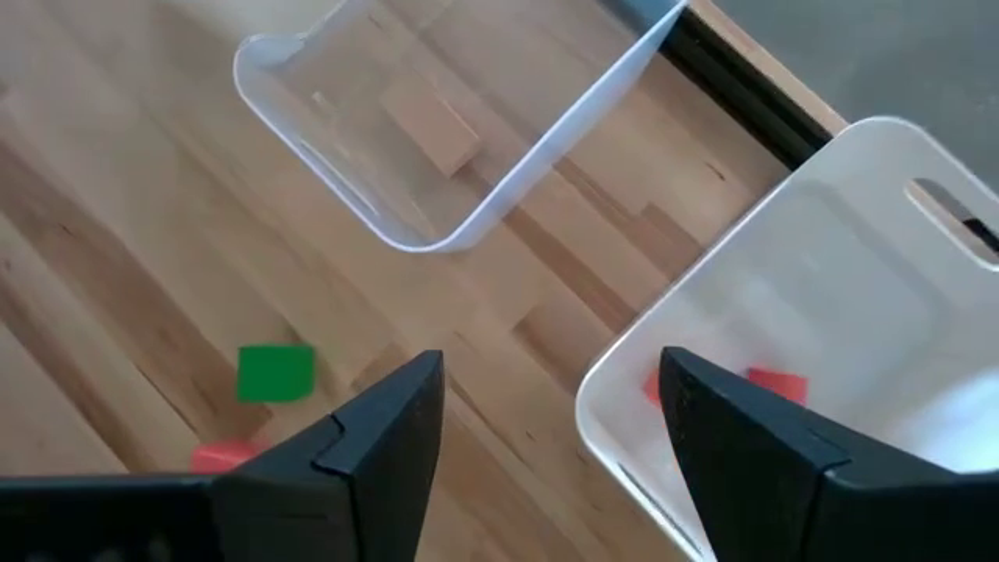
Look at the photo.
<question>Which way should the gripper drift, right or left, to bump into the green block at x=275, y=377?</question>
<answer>Left.</answer>
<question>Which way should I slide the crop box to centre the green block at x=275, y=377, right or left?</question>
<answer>Left.</answer>
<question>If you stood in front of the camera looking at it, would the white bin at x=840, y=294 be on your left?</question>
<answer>Yes.</answer>
